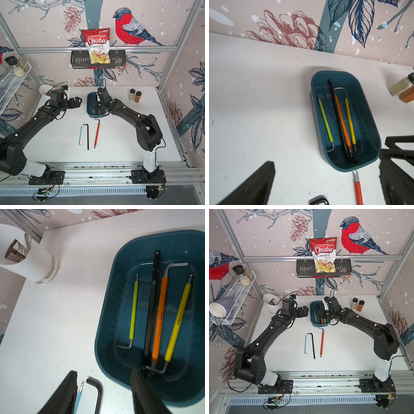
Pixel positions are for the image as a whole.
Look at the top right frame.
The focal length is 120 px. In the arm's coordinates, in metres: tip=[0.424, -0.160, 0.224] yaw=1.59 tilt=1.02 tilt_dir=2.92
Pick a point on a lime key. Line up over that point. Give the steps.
Lime key: at (325, 120)
Spot straight below the gripper: (294, 167)
Gap right in the picture ~ 0.071 m
Gap up in the picture ~ 0.114 m
Picture right, in the arm's axes = (cos(yaw), sin(yaw)) = (cos(1.59), sin(1.59)) = (-0.019, 1.000)
Picture up, in the arm's axes = (-sin(yaw), cos(yaw)) = (-1.000, -0.019)
Move = gap right * picture right + gap up * picture up = 0.071 * (-0.019, 1.000) + 0.114 * (-1.000, -0.019) = (-0.115, 0.069) m
Goal = tip + move = (0.424, -0.160) + (-0.115, 0.069) = (0.309, -0.091) m
Length of the move = sqrt((-0.115)**2 + 0.069**2) = 0.134 m
Lined up before moving (within 0.02 m)? 0.134 >= 0.02, so no
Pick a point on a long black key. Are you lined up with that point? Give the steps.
Long black key: at (336, 109)
Spot straight below the gripper: (294, 167)
Gap right in the picture ~ 0.100 m
Gap up in the picture ~ 0.142 m
Picture right, in the arm's axes = (cos(yaw), sin(yaw)) = (cos(1.59), sin(1.59)) = (-0.019, 1.000)
Picture up, in the arm's axes = (-sin(yaw), cos(yaw)) = (-1.000, -0.019)
Move = gap right * picture right + gap up * picture up = 0.100 * (-0.019, 1.000) + 0.142 * (-1.000, -0.019) = (-0.144, 0.097) m
Goal = tip + move = (0.424, -0.160) + (-0.144, 0.097) = (0.280, -0.063) m
Length of the move = sqrt((-0.144)**2 + 0.097**2) = 0.174 m
Lined up (within 0.02 m)? 0.174 >= 0.02, so no
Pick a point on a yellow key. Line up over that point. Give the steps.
Yellow key: at (350, 120)
Spot straight below the gripper: (294, 167)
Gap right in the picture ~ 0.153 m
Gap up in the picture ~ 0.123 m
Picture right, in the arm's axes = (cos(yaw), sin(yaw)) = (cos(1.59), sin(1.59)) = (-0.019, 1.000)
Picture up, in the arm's axes = (-sin(yaw), cos(yaw)) = (-1.000, -0.019)
Move = gap right * picture right + gap up * picture up = 0.153 * (-0.019, 1.000) + 0.123 * (-1.000, -0.019) = (-0.126, 0.151) m
Goal = tip + move = (0.424, -0.160) + (-0.126, 0.151) = (0.298, -0.009) m
Length of the move = sqrt((-0.126)**2 + 0.151**2) = 0.197 m
Lined up before moving (within 0.02 m)? 0.197 >= 0.02, so no
